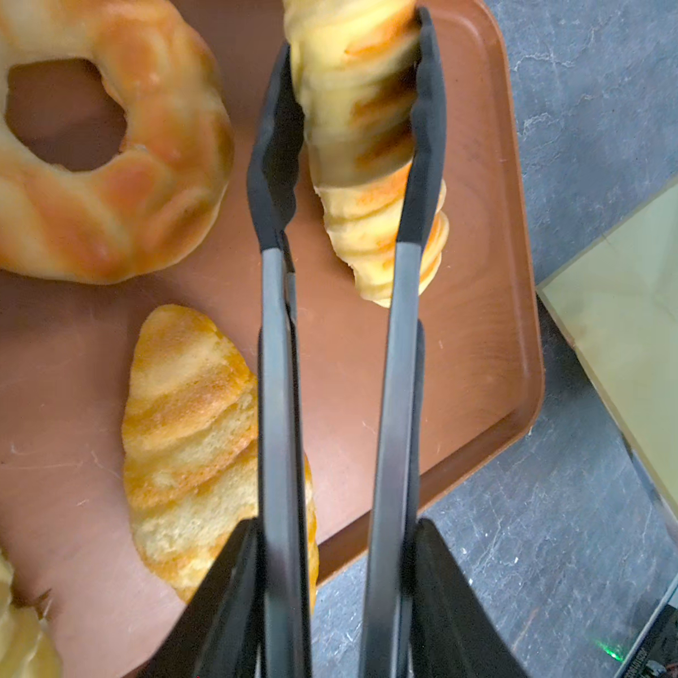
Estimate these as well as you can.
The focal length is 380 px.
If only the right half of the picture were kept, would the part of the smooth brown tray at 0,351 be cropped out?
yes
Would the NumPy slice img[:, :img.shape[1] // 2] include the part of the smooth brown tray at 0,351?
yes
